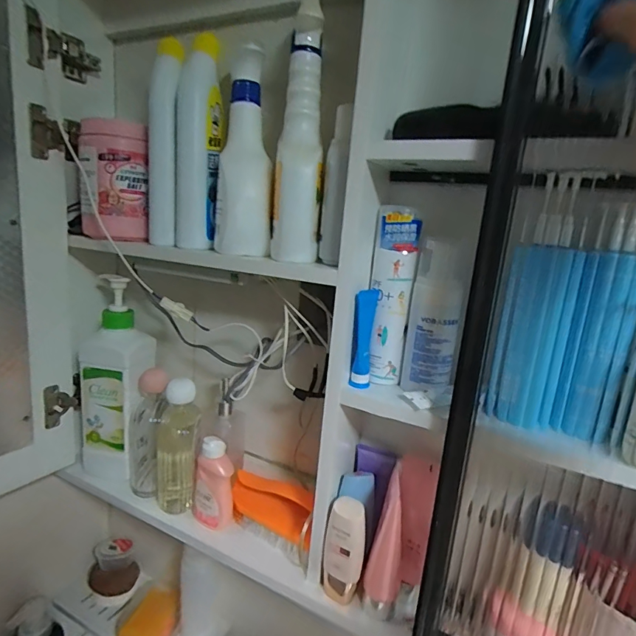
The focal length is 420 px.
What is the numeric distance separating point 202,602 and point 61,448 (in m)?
0.298

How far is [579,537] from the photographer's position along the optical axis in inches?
15.18

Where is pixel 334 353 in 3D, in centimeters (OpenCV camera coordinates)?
(1.6, 3.5, 40.6)

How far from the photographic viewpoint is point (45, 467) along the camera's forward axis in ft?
1.861

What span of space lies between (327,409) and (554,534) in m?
0.243

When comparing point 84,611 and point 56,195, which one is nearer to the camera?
point 56,195

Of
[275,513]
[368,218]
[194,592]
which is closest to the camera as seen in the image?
[368,218]

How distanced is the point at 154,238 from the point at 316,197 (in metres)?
0.216

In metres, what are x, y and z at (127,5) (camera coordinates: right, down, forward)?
(-0.274, -0.449, 0.604)

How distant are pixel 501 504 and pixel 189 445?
0.368 meters

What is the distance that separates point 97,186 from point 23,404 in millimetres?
293

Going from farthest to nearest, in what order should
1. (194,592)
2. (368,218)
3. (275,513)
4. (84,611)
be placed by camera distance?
(84,611) > (194,592) > (275,513) > (368,218)

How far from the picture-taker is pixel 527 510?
1.341 feet

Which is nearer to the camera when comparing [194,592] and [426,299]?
[426,299]

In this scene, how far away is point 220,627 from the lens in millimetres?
623

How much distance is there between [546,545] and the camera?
1.317ft

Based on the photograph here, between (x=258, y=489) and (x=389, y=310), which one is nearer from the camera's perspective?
(x=389, y=310)

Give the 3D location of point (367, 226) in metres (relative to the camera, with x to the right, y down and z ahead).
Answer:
(0.047, -0.087, 0.400)

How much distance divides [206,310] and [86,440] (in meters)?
0.244

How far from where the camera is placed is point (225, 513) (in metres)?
0.518

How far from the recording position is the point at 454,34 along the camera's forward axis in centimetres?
40.4

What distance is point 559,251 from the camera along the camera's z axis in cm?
36.2

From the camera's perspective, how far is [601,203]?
1.128ft
